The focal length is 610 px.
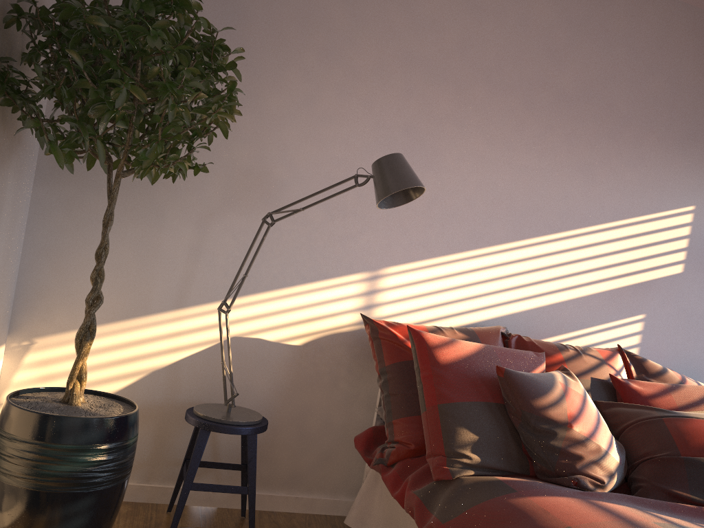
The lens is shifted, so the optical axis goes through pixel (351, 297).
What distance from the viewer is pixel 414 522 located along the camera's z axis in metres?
2.36

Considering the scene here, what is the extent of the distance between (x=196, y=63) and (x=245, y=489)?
1.57 metres

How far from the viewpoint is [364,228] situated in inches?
113

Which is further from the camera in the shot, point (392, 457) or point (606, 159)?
point (606, 159)

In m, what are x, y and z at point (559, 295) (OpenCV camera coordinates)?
(1.09, -0.01, 3.18)

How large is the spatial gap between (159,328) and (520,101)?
2059 millimetres

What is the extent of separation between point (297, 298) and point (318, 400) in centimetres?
49

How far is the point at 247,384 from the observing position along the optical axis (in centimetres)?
277

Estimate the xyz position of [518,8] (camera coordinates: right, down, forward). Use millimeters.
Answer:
(826, -1431, 3016)

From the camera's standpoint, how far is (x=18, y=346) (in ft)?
8.21

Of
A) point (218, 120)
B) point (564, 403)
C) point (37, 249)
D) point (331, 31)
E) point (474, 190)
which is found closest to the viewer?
point (218, 120)

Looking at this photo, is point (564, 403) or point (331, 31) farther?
point (331, 31)

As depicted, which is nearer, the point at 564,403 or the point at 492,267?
the point at 564,403

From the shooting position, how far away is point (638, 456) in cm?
237

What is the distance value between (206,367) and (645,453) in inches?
72.5

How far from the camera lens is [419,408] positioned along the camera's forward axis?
8.15 ft

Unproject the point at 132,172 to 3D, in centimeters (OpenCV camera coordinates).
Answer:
(-74, -42, 204)

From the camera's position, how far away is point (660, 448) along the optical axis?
91.5 inches

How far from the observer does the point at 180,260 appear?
2656 mm

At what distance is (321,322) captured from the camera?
9.33ft

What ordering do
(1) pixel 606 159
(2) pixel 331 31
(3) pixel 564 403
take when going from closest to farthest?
(3) pixel 564 403
(2) pixel 331 31
(1) pixel 606 159

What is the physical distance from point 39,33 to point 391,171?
1199 mm

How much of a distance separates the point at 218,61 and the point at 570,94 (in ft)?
6.24
